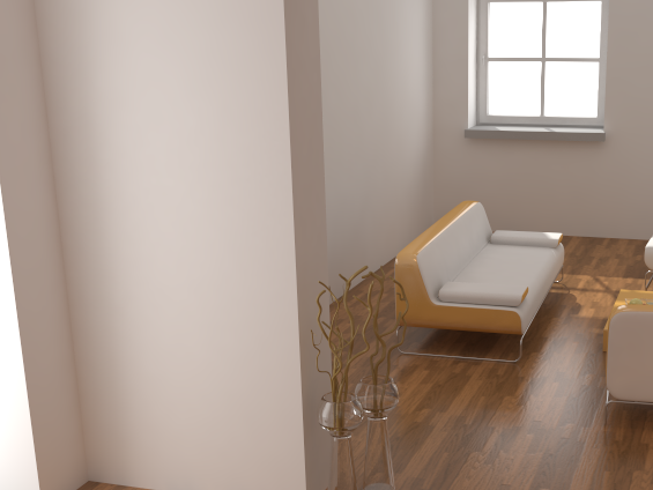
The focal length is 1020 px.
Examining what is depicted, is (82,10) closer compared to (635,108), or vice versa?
(82,10)

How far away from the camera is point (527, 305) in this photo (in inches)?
253

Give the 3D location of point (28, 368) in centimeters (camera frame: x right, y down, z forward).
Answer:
(-127, 53, 448)

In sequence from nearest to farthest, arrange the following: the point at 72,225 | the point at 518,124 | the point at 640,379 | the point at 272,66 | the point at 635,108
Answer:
1. the point at 272,66
2. the point at 72,225
3. the point at 640,379
4. the point at 635,108
5. the point at 518,124

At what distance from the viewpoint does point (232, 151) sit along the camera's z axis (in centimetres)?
425

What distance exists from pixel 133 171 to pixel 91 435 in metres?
1.29

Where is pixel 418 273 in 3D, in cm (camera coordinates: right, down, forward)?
(58, 18, 639)

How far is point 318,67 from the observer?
4383 millimetres

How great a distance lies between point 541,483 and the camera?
4.65 m

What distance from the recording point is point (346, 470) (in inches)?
173

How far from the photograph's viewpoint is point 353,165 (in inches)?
317

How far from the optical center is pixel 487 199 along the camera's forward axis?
10023mm

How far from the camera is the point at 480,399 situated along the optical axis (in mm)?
5724

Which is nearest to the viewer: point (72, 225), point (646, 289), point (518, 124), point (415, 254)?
point (72, 225)

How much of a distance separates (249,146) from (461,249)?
3.35 meters

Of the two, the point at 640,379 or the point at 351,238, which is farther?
the point at 351,238

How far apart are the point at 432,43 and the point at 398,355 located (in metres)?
4.31

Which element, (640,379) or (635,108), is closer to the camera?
(640,379)

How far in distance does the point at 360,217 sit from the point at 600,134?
2.66m

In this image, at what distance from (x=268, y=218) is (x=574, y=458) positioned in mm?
1965

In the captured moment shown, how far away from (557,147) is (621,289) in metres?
2.66

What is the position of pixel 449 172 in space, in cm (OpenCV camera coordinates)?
(121, -71, 1011)

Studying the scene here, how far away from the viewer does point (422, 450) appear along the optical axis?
16.7 ft
